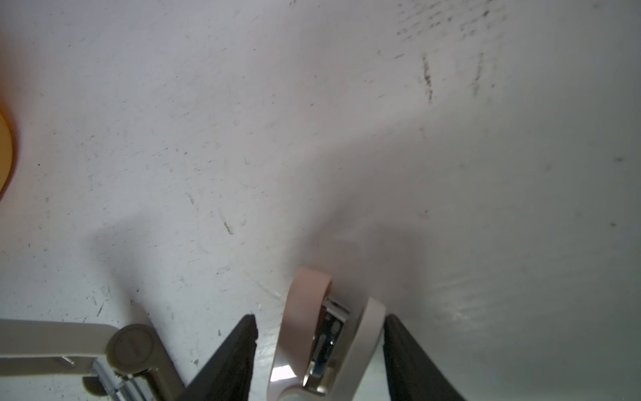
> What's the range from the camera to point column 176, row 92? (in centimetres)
Roughly 14.1 centimetres
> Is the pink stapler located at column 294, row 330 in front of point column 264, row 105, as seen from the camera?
Yes
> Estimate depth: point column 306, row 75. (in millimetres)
Roughly 119 millimetres
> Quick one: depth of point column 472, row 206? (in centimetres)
Roughly 9.9 centimetres
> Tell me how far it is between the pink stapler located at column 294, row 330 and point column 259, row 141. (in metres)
Roughly 0.090 metres
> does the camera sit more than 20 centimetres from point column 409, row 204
No
